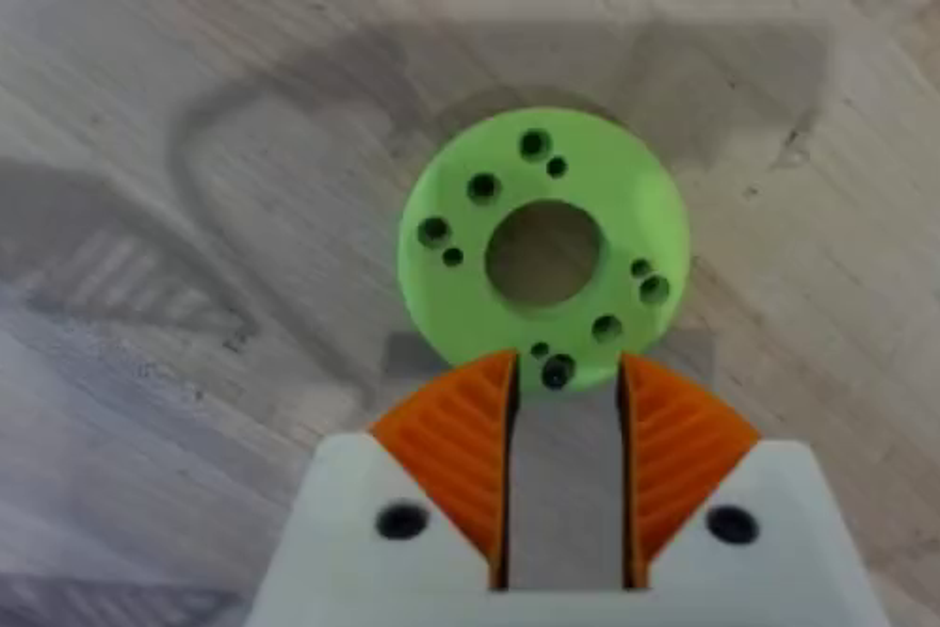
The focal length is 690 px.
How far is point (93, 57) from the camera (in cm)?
18.7
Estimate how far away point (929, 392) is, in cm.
25.6
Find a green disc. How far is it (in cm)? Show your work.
Pixel: (541, 153)
Edge pixels: (411, 195), (679, 301)
Size in pixels = √((679 − 411)² + (301 − 195)²) = 288 px
Actual size ≈ 8.6 cm
Distance from the camera = focal length × actual size / size in pixels = 690 × 8.6 / 288 = 20.6 cm
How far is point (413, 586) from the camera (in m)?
0.104
